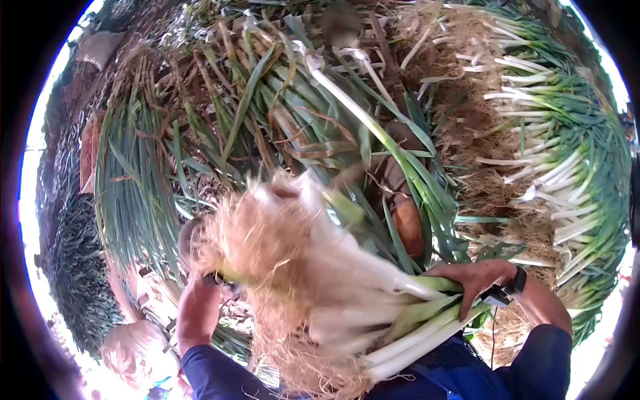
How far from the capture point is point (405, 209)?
45.4cm

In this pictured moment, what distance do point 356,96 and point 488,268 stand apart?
515mm

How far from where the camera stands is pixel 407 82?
0.849m

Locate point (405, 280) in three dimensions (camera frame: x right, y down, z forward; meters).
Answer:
(0.093, 0.101, 0.242)

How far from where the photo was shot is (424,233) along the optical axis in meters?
0.468

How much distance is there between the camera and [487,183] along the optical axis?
64.6 centimetres

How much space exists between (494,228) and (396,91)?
2.214 ft

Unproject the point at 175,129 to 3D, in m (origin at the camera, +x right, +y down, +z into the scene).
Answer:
(-0.508, -0.236, 0.475)

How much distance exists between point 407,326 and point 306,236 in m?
0.195

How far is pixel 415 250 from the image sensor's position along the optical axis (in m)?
0.447

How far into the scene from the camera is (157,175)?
1.492 feet

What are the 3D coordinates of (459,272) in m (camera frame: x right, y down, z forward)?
(0.227, 0.125, 0.306)

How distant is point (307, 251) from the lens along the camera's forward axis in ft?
0.580

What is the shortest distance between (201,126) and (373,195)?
576 millimetres

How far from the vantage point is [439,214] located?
1.409 ft

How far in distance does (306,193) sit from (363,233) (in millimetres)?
283

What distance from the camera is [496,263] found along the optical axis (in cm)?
28.4

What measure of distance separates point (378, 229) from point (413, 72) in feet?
2.823
